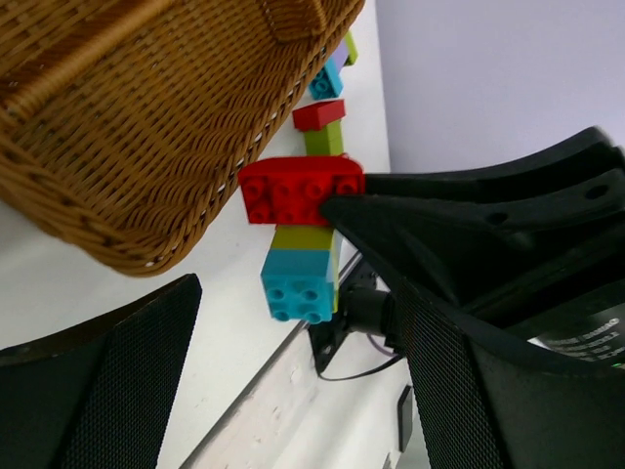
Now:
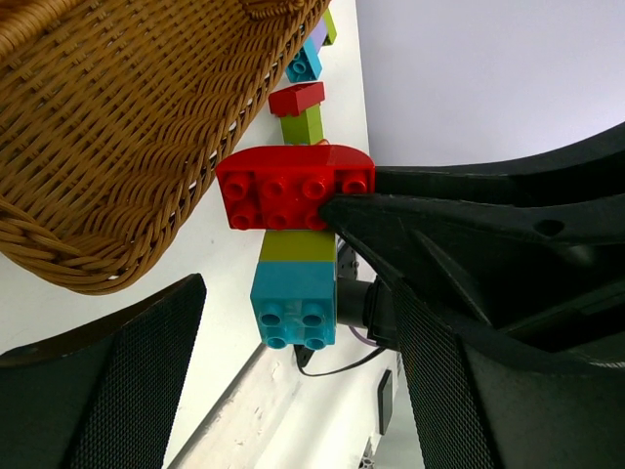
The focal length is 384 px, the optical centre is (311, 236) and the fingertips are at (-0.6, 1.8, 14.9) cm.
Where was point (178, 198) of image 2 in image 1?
[208, 199]
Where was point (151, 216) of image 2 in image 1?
[185, 213]
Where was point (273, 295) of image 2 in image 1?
[279, 275]
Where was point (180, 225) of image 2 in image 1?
[209, 222]
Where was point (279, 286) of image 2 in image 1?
[284, 268]
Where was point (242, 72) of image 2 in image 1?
[268, 89]
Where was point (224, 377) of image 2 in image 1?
[245, 374]
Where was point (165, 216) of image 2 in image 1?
[197, 214]
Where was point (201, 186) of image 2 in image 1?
[229, 188]
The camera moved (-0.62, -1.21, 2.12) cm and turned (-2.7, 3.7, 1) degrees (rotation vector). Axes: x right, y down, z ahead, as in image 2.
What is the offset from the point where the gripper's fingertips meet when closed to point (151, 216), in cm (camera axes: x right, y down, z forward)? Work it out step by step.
Match in image 1: (185, 213)
Lens distortion: small
Without the rotation = (185, 213) rotated by (2.7, -3.7, -1) degrees = (156, 196)
Parallax in y = 196 - 216 = -20 px
Pixels from centre = 196 - 236 = -40 px
Depth = (focal length · move down - pixels from centre · move ahead) / parallax = (384 · (-1.21) - (-40) · 2.12) / (-20) = (-464.64 - (-84.8)) / (-20) = -379.84 / (-20) = 19.0 cm
Right of the camera = (x - centre x) · depth / focal length = (151 - 311) · 19.0 / 384 = -7.9 cm
Down from the camera = (y - centre y) · depth / focal length = (216 - 236) · 19.0 / 384 = -1.0 cm
From the fingertips = (right, down, depth) - fingertips = (-7.9, -1.0, 19.0) - (-0.6, 1.8, 14.9) = (-7.3, -2.8, 4.1) cm
If I closed now, would that point be between the fingertips? no
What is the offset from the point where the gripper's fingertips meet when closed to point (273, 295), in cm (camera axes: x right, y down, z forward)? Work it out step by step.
Match in image 1: (279, 275)
Lens distortion: small
Without the rotation = (279, 275) rotated by (2.7, -3.7, -1) degrees = (255, 258)
Parallax in y = 258 - 295 = -37 px
Pixels from centre = 258 - 236 = 22 px
Depth = (focal length · move down - pixels from centre · move ahead) / parallax = (384 · (-1.21) - 22 · 2.12) / (-37) = (-464.64 - 46.64) / (-37) = -511.28 / (-37) = 13.8 cm
Right of the camera = (x - centre x) · depth / focal length = (273 - 311) · 13.8 / 384 = -1.4 cm
Down from the camera = (y - centre y) · depth / focal length = (295 - 236) · 13.8 / 384 = 2.1 cm
From the fingertips = (right, down, depth) - fingertips = (-1.4, 2.1, 13.8) - (-0.6, 1.8, 14.9) = (-0.8, 0.3, -1.1) cm
If I closed now, would that point be between the fingertips? yes
